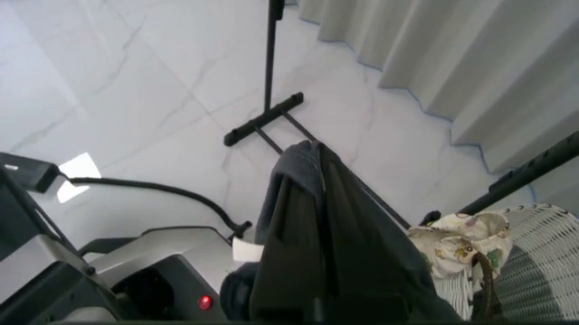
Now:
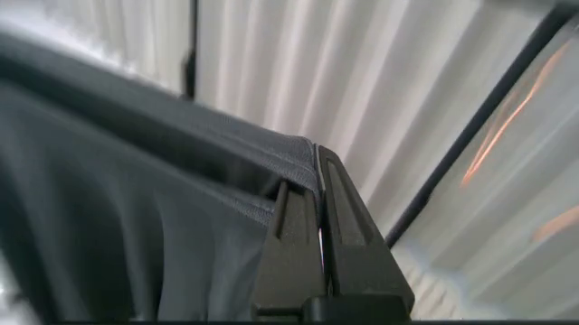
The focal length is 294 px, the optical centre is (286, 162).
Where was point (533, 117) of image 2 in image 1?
out of view
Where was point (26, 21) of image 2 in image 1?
out of view
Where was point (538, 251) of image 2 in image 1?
out of view
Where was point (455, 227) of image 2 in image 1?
out of view
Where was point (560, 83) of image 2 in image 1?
out of view
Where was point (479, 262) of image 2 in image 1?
out of view
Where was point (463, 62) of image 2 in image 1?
out of view
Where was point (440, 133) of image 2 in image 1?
out of view
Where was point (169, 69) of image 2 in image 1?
out of view
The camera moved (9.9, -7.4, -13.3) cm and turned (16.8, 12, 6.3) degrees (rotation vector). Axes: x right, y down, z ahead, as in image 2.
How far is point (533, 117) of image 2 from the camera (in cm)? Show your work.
Same point in image 1: out of view, so can't triangulate
Estimated depth ≈ 92.8 cm
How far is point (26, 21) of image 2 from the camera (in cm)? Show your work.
Same point in image 1: out of view, so can't triangulate
Estimated depth ≈ 248.7 cm
